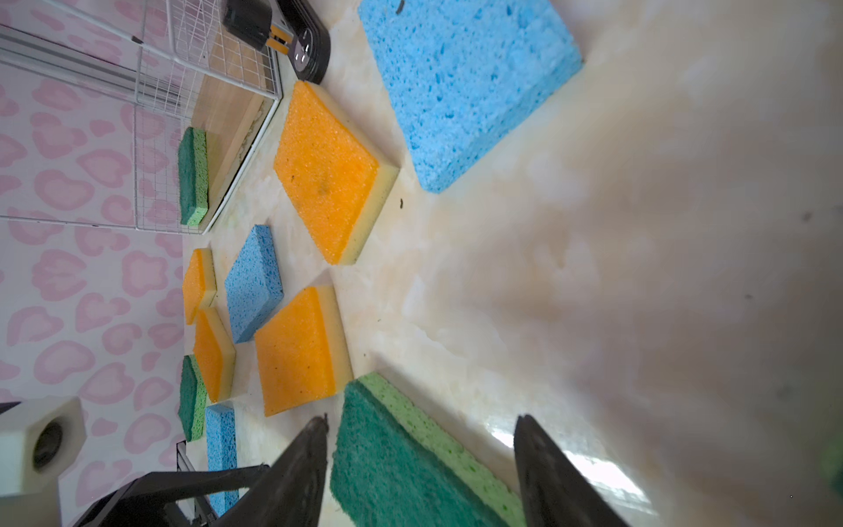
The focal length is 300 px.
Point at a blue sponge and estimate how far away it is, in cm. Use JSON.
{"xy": [472, 59], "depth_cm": 12.1}
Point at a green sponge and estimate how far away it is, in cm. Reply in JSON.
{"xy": [194, 145], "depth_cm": 41.0}
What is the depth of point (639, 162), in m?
0.095
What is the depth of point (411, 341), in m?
0.165
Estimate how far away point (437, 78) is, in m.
0.134
